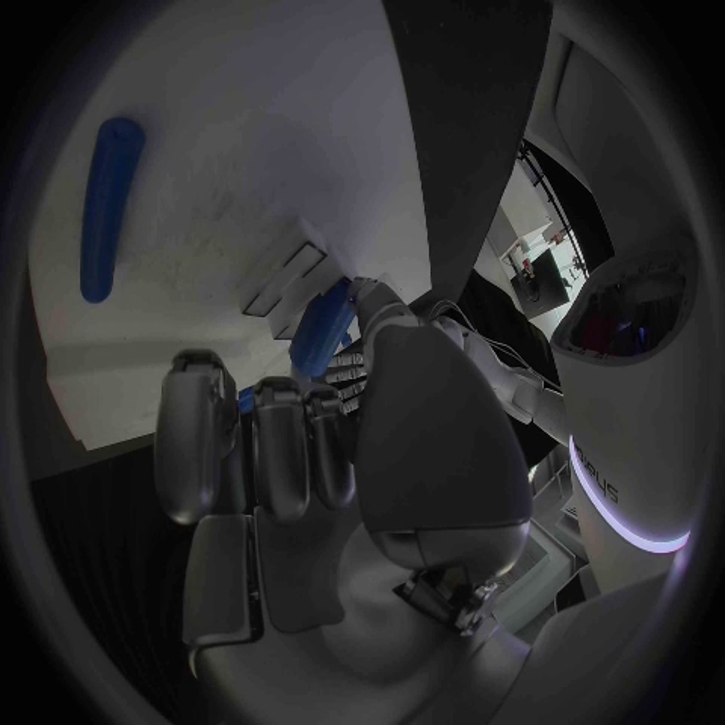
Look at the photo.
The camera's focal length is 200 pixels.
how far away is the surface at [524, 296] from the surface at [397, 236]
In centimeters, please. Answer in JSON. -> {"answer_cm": 179.9}
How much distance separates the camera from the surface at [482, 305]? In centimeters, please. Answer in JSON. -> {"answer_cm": 122.0}
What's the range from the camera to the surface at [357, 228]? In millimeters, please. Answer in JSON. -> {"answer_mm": 116}
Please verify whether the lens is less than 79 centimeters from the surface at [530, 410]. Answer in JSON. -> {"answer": true}
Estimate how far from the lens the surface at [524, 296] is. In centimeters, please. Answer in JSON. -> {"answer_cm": 129.9}
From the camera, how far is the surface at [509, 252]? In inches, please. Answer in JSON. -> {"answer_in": 48.2}
